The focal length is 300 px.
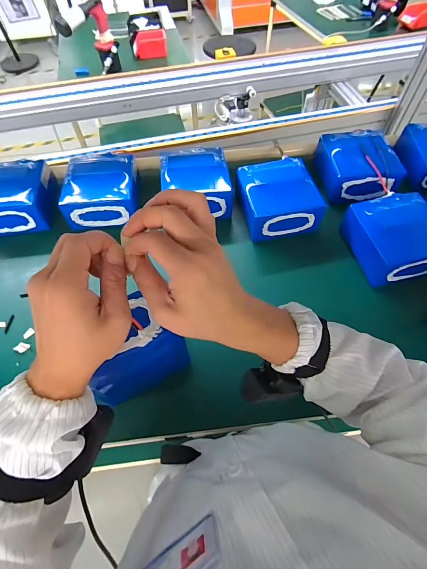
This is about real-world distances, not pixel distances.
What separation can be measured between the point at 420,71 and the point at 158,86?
2.992ft

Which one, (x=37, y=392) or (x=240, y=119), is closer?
(x=37, y=392)

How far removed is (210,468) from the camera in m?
0.374

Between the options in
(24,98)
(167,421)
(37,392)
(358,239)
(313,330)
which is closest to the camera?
(37,392)

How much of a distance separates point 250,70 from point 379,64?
48.0 centimetres

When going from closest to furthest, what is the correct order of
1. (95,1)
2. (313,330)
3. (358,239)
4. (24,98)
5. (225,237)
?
1. (313,330)
2. (358,239)
3. (225,237)
4. (95,1)
5. (24,98)

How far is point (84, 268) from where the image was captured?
223 mm

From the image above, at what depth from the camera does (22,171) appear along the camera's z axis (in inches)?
24.52

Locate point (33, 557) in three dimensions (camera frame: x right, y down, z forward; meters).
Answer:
(-0.141, 0.214, 0.236)

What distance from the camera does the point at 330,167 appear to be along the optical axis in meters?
0.623

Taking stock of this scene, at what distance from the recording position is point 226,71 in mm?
1239

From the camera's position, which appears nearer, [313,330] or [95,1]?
[313,330]

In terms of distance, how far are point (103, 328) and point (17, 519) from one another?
165 mm

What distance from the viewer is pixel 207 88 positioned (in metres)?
1.257

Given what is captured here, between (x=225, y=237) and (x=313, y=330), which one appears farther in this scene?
(x=225, y=237)

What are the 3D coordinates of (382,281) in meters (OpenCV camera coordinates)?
(0.302, -0.005, 0.539)

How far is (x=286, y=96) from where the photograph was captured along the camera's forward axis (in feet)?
6.134

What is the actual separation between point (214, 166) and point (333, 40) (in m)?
1.109

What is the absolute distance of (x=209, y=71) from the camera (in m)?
1.210

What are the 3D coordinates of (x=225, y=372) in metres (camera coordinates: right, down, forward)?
(0.019, 0.142, 0.487)

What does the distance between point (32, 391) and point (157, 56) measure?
1497mm

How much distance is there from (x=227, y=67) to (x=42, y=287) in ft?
4.434

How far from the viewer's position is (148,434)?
462 mm
